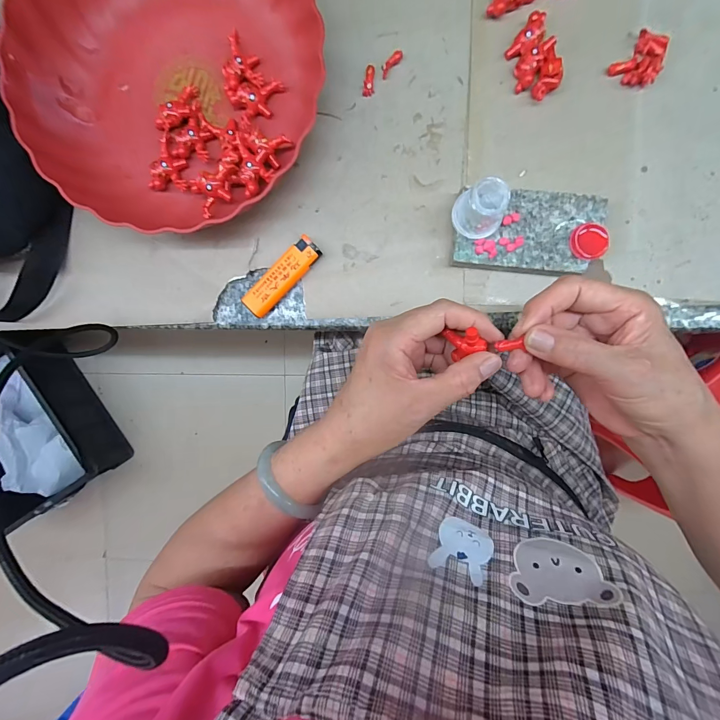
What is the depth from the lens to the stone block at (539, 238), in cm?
28.6
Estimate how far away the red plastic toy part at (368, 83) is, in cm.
29.9
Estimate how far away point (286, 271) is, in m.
0.303
